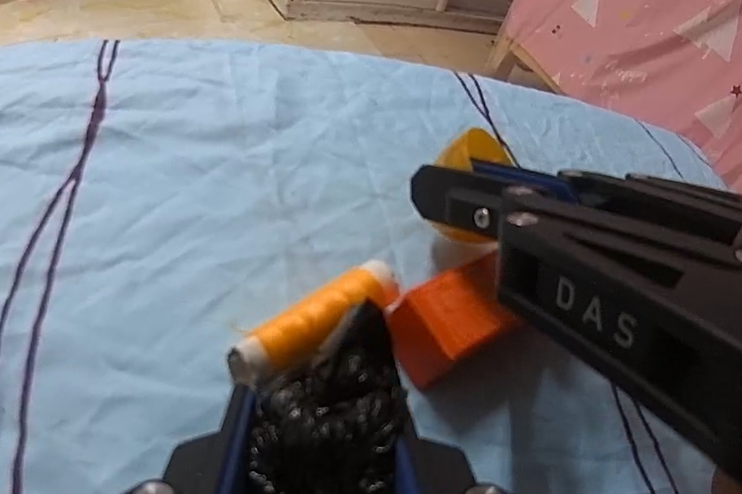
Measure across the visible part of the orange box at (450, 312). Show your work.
Real size ≈ 2.4 cm
Edges: (430, 280), (475, 350)
Apparent size = √((475 − 430)² + (350 − 280)²) = 83 px
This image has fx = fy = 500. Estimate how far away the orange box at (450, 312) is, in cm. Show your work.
Distance from the camera = focal length × real size / apparent size = 500 × 2.4 / 83 = 14.5 cm
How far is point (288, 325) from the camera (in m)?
0.136
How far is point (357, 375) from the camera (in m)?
0.106
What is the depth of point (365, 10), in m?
1.999
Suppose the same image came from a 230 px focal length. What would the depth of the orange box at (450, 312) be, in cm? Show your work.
Distance from the camera = focal length × real size / apparent size = 230 × 2.4 / 83 = 6.7 cm
